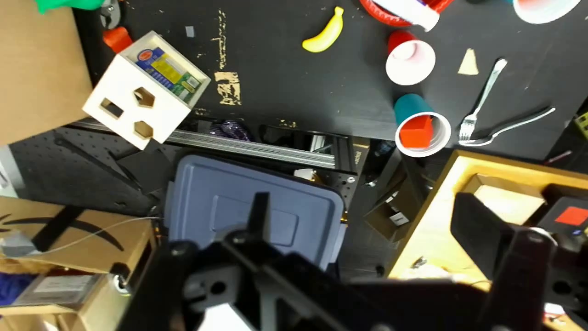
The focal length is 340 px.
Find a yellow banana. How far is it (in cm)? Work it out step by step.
Pixel: (317, 44)
Edge pixels: (309, 51), (342, 17)
Size in pixels = √((342 - 309)² + (51 - 17)²) = 47 px
Physical size ≈ 8.3 cm
Distance from the camera = focal length × physical size / size in pixels = 340 × 8.3 / 47 = 60.0 cm
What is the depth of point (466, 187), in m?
0.797
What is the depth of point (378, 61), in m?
0.671
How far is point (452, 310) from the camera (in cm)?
8.5
